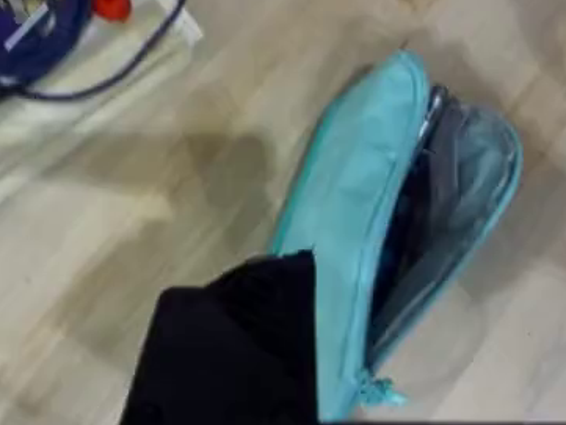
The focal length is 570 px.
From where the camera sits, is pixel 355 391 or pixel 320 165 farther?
pixel 320 165

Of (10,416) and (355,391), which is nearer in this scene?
(355,391)

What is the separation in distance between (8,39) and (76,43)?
0.035m

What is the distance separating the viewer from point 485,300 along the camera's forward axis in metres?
0.405

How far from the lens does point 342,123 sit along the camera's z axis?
0.337 m

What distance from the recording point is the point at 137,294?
0.359 metres

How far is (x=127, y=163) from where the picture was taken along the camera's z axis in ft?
1.183

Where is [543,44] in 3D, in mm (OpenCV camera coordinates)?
(195, -126, 419)

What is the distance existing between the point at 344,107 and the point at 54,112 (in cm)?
17.1

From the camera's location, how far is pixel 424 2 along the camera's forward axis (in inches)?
15.80

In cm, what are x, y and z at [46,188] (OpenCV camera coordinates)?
(-14.1, -1.4, 35.1)

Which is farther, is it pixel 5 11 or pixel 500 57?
pixel 500 57

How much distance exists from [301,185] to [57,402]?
19.6cm

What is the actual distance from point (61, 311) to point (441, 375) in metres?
0.255

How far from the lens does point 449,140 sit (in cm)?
35.3

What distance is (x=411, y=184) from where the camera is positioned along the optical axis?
0.359 meters

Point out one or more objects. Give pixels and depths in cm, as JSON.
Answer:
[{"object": "bag", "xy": [355, 234], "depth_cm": 29.9}]

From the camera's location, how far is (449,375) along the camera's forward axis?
1.305 ft
